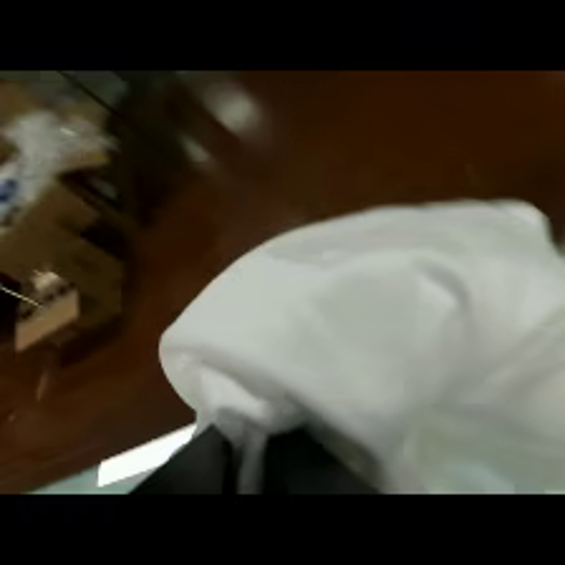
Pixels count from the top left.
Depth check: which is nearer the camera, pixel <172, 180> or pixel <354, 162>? pixel <354, 162>
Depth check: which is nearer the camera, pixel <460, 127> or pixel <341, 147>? pixel <460, 127>
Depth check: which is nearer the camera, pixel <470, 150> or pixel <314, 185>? pixel <470, 150>
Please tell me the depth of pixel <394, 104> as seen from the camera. 567 millimetres
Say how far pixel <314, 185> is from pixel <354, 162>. 48 millimetres
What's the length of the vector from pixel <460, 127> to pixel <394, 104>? 85 millimetres
